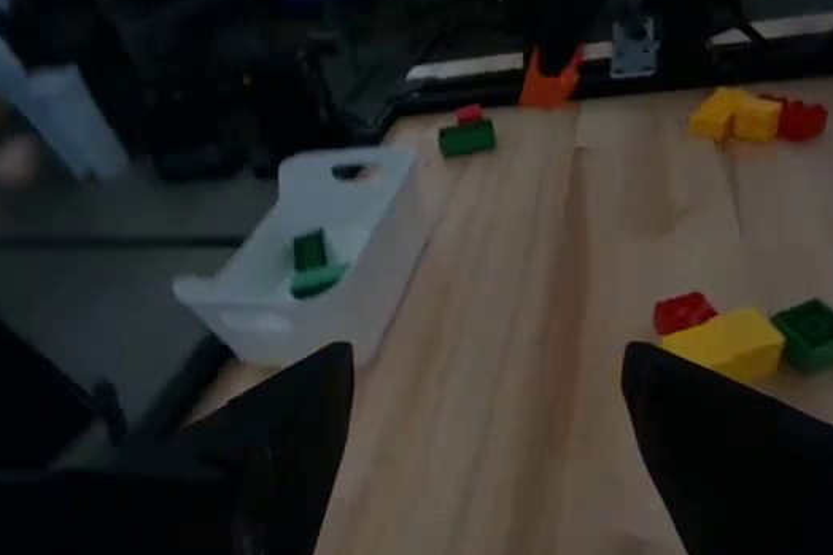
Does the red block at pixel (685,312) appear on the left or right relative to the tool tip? For the red block at pixel (685,312), it's right.
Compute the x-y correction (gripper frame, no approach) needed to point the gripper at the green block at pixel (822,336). You'd move 20.2cm to the right and 7.4cm down.
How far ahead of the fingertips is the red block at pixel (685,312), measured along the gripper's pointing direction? About 20.6cm, forward only.
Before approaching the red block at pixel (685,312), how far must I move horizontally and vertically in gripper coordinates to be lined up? Shift 14.0cm to the right and 7.6cm down.
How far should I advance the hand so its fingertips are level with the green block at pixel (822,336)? Roughly 16.7cm.
